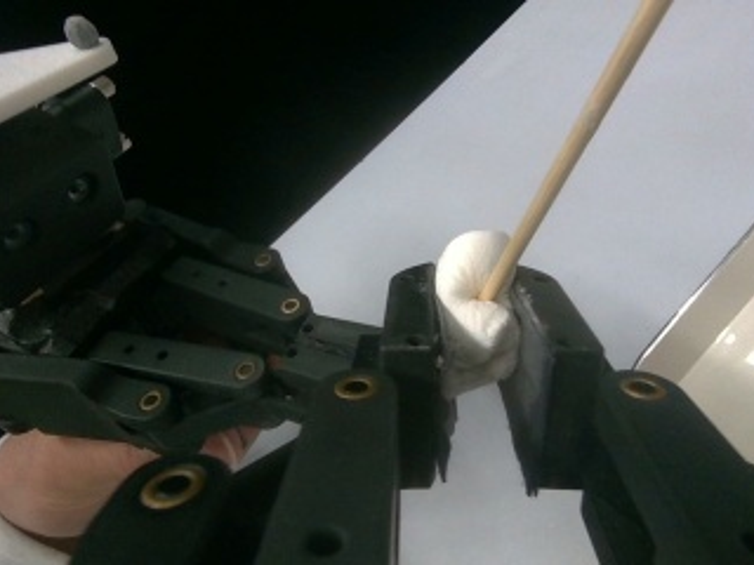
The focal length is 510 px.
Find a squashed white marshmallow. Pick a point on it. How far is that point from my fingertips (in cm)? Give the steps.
Where the fingertips would meet: at (459, 312), depth ≈ 11.2 cm
Squashed white marshmallow: at (477, 321), depth ≈ 9.0 cm
Ahead = object depth - fingertip depth = 9.0 - 11.2 = -2.2 cm
Right of the fingertips ≈ 0.1 cm
Down from the fingertips ≈ 0.0 cm
Straight-line distance = √(ahead² + right² + down²) = √((-2.2)² + 0.1² + 0.0²) = 2.2 cm
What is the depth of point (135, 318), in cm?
14.0
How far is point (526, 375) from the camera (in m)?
0.085
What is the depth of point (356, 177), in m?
0.434
